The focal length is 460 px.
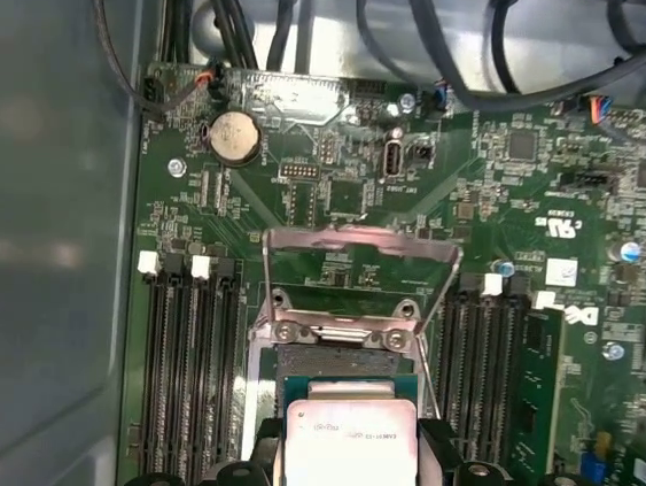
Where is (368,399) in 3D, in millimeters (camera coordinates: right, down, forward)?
(15, 53, 151)

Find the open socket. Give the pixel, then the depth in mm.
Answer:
(349,365), 179 mm

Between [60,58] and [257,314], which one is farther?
[257,314]

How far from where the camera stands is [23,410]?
0.129 m

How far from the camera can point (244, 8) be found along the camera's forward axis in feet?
0.699

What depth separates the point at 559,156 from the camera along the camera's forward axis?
0.653 ft

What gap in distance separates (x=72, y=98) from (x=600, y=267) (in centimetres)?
21.6

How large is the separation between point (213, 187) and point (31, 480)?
12.1 cm

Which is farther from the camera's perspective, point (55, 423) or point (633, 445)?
point (633, 445)

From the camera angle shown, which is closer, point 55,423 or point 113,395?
point 55,423

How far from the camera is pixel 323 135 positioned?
0.645 ft

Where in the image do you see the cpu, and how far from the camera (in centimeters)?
[351, 439], 14.7 centimeters

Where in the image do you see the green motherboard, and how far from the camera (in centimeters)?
(508, 176), 19.8 centimeters

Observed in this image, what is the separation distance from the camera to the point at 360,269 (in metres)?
0.196

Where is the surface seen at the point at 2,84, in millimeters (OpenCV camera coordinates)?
(-78, -39, 112)

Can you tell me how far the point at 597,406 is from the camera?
197 mm

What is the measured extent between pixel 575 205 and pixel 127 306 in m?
0.199

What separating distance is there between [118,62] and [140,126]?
0.028 metres

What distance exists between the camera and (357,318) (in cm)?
19.3

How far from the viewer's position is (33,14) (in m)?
0.122
